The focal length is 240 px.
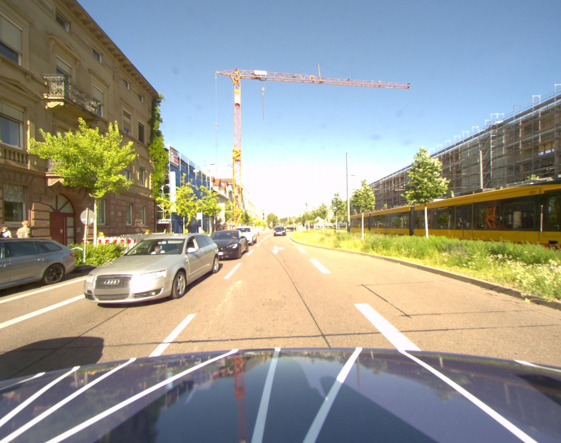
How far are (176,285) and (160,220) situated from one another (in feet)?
69.2

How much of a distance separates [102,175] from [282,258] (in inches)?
348

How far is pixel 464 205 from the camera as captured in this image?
48.8ft

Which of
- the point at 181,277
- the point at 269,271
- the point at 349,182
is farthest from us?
the point at 349,182

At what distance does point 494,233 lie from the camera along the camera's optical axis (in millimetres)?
12564

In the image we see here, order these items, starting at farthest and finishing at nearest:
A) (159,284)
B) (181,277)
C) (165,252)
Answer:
(165,252)
(181,277)
(159,284)

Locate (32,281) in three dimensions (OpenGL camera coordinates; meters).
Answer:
(-7.05, -1.70, -6.70)

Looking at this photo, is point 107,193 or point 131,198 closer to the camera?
point 107,193

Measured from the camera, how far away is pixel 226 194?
61.0m

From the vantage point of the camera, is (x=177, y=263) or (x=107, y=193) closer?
(x=177, y=263)

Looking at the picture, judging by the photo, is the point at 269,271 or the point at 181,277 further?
the point at 269,271

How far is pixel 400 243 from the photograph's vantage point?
40.1 ft

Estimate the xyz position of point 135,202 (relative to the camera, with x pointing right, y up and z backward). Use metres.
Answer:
(-12.48, 1.58, -20.55)

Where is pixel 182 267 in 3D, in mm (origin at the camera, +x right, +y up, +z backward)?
(-2296, -1076, -5572)

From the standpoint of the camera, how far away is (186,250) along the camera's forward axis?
23.2ft

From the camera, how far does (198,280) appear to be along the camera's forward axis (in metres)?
6.67

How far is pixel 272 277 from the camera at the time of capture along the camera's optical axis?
25.7 ft

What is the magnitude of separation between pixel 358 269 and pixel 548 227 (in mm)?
8686

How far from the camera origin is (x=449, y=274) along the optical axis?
22.6 ft

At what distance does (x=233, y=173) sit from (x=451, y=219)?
29052 millimetres

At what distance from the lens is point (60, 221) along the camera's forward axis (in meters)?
14.0

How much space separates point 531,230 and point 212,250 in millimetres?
13663

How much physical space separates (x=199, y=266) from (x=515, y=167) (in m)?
61.4
